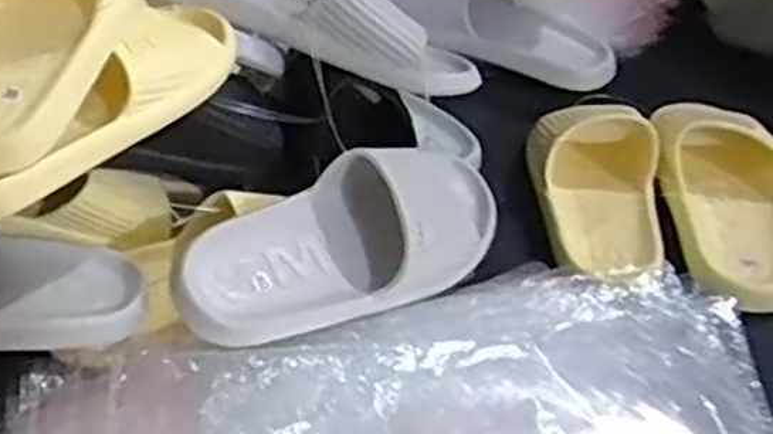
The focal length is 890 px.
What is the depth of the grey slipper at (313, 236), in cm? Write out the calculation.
Edge pixels: (171, 285), (491, 195)
Physical span across the line of sight ≈ 22.8 cm
Span in the image = √((491 − 171)² + (285 − 195)²) = 332 px
Distance from the camera = focal length × physical span ÷ span in the image = 890 × 22.8 ÷ 332 = 61.1 cm
